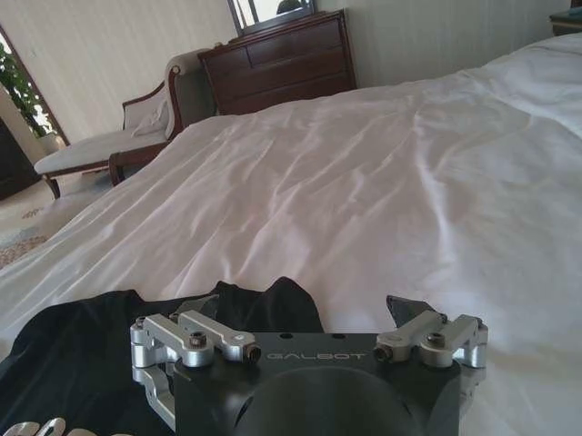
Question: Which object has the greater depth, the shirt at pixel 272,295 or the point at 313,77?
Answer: point at 313,77

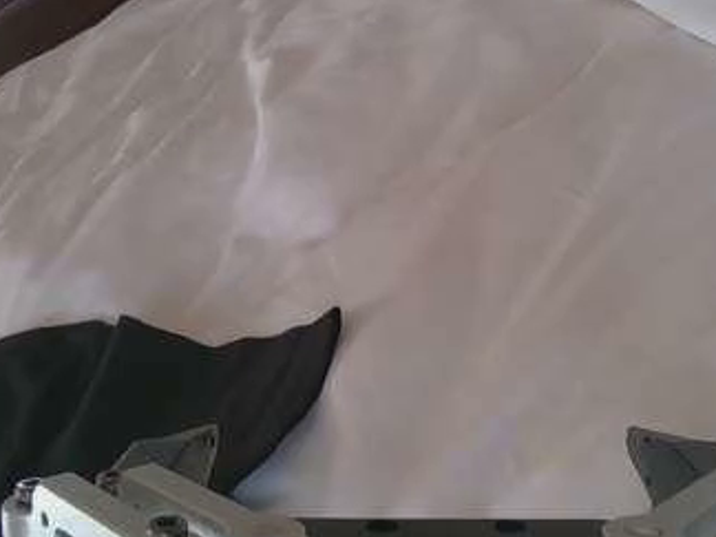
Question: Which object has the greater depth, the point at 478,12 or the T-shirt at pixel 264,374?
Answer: point at 478,12

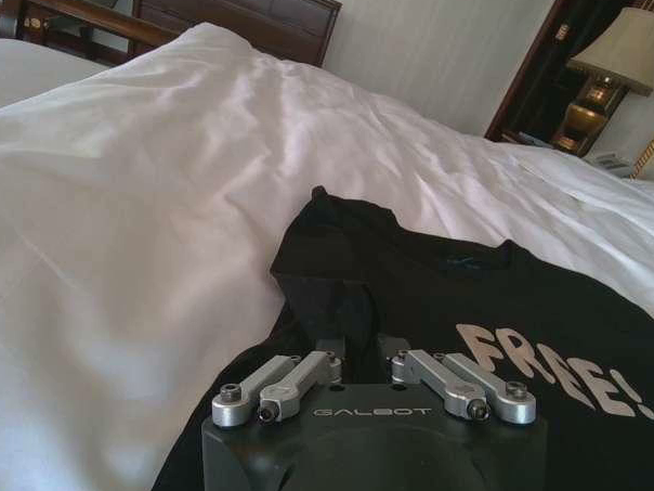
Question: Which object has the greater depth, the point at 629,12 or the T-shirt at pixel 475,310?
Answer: point at 629,12

